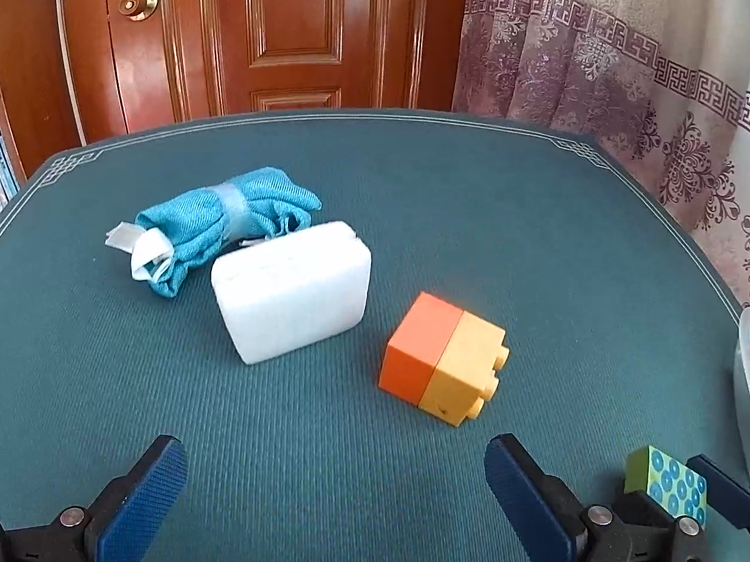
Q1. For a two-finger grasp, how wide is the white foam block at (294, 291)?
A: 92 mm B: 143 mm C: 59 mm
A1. C

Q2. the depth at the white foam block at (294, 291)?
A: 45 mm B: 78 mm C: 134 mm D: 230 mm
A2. C

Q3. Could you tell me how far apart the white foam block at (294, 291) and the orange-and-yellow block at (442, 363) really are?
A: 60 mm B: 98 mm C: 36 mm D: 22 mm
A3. A

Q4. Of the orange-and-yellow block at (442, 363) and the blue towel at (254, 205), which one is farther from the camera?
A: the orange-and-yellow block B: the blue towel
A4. B

